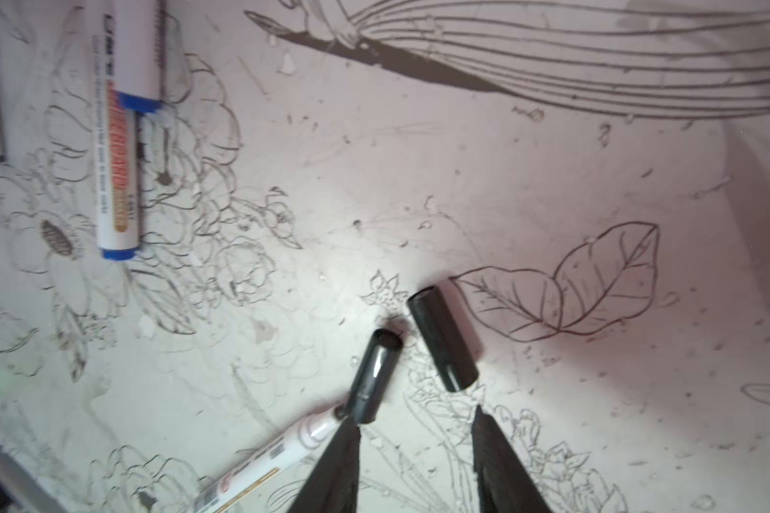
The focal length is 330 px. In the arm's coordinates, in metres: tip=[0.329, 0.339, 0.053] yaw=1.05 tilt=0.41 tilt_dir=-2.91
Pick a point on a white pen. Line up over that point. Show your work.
White pen: at (259, 467)
Where the gripper would land: (438, 368)
Offset right in the picture ≈ -0.086 m
Offset up in the picture ≈ -0.057 m
Picture right, in the arm's axes = (cos(yaw), sin(yaw)) = (cos(1.05), sin(1.05)) = (0.498, 0.867)
Picture up, in the arm's axes = (-sin(yaw), cos(yaw)) = (-0.867, 0.498)
Move = offset right · picture right + offset up · picture up = -0.086 · (0.498, 0.867) + (-0.057) · (-0.867, 0.498) = (0.007, -0.103) m
New position = tip + move = (0.329, 0.339) + (0.007, -0.103) = (0.336, 0.236) m
Distance to move = √(0.007² + (-0.103)²) = 0.103 m
Lined up already (within 0.02 m)? 0.103 ≥ 0.02, so no
